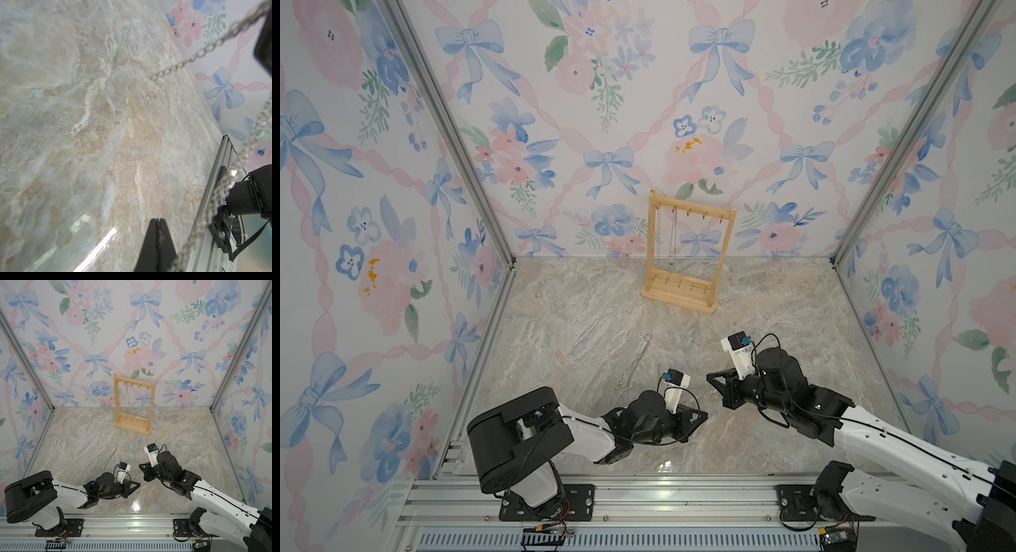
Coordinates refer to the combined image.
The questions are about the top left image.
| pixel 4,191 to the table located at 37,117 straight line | 57 mm |
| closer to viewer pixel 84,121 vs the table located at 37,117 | The table located at 37,117 |
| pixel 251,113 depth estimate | 475 mm |
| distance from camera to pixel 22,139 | 131 mm |
